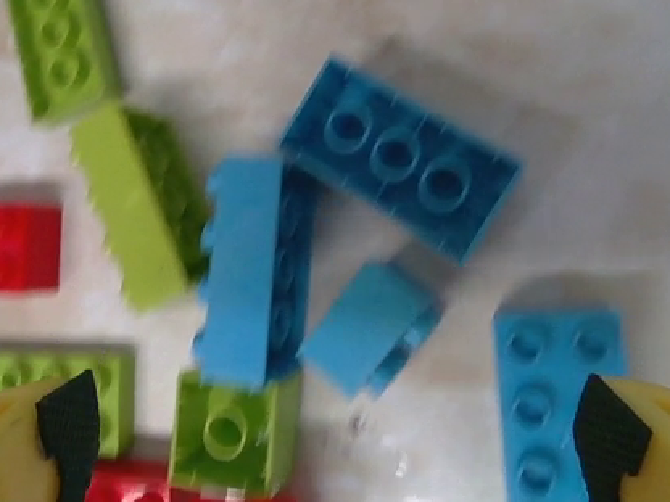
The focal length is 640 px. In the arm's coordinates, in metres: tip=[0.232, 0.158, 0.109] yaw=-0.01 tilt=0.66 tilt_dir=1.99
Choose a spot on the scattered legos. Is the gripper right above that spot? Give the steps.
Scattered legos: at (403, 156)
Where the gripper would land: (423, 345)
Error right in the image ≈ -0.005 m
Error up in the image ≈ 0.052 m
Image right, in the arm's axes = (cos(yaw), sin(yaw)) = (cos(-0.01), sin(-0.01)) = (1.000, -0.010)
Image up, in the arm's axes = (-sin(yaw), cos(yaw)) = (0.010, 1.000)
Move = error right × image right + error up × image up = -0.005 × (1.000, -0.010) + 0.052 × (0.010, 1.000) = (-0.004, 0.052) m
New position = tip + move = (0.232, 0.158) + (-0.004, 0.052) = (0.228, 0.210) m
Distance to move = √((-0.004)² + 0.052²) = 0.052 m
Lined up (within 0.02 m)? 0.052 ≥ 0.02, so no
